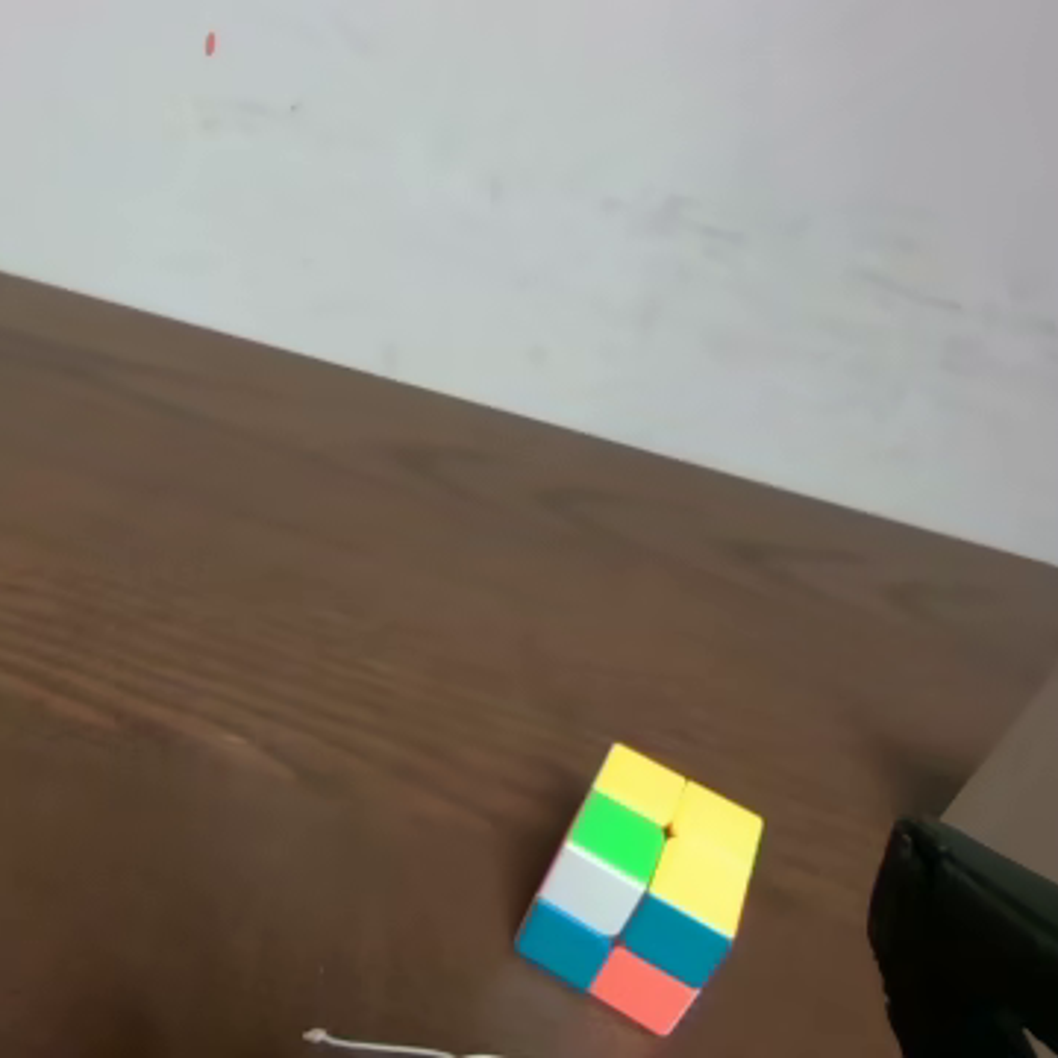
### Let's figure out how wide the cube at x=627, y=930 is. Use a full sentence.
The cube at x=627, y=930 has a width of 48 millimeters.

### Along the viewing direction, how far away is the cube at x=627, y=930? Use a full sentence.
The camera sees the cube at x=627, y=930 at a depth of 261 millimeters.

